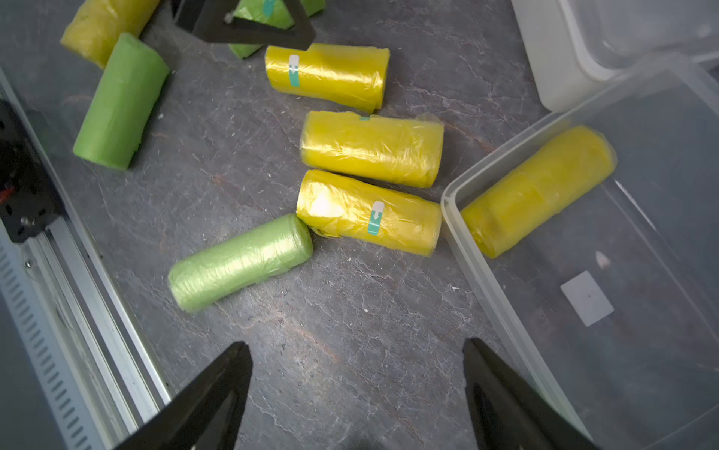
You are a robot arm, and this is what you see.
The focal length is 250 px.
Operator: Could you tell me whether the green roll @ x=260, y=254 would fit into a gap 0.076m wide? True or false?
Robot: true
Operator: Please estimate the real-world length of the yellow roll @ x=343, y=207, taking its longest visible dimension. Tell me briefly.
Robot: Roughly 0.136m at its longest.
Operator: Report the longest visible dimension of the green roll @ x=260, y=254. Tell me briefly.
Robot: Probably 0.142m.
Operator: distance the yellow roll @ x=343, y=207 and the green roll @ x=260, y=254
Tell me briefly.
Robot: Approximately 0.090m.
